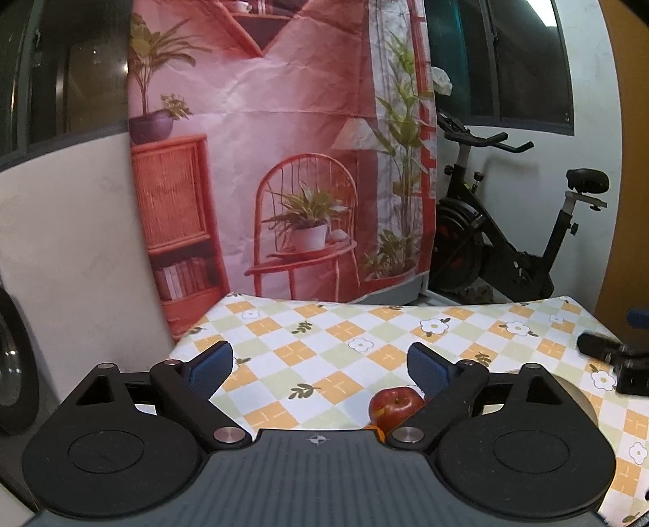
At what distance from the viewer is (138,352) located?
107.2 cm

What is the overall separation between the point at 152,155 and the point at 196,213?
0.21 m

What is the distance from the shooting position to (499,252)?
1.24 meters

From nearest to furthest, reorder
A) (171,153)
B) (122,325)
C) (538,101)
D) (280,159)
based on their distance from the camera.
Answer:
(171,153) < (280,159) < (122,325) < (538,101)

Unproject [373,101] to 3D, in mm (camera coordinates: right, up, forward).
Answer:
(211, 665, 1021)

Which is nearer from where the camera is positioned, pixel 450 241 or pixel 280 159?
pixel 280 159

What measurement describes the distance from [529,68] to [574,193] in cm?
83.8

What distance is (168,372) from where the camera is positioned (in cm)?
9.0

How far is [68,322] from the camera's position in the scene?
2.862ft

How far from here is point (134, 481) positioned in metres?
0.04

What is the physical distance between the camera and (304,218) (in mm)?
1019

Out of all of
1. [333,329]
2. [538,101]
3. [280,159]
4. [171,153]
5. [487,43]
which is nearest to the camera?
[333,329]

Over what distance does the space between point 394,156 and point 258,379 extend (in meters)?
1.05

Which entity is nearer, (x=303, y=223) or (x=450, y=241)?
(x=303, y=223)

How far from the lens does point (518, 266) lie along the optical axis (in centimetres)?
102.9

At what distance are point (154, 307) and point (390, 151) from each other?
44.68 inches

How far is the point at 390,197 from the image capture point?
4.004ft

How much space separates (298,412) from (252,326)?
247mm

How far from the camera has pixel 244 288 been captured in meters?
0.96

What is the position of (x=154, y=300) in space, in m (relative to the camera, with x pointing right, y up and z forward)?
(-0.638, -0.103, 1.060)

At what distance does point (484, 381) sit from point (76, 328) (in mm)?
1306

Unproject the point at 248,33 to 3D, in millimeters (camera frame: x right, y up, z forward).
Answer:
(-213, 733, 690)

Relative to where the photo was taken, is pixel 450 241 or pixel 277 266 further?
pixel 450 241
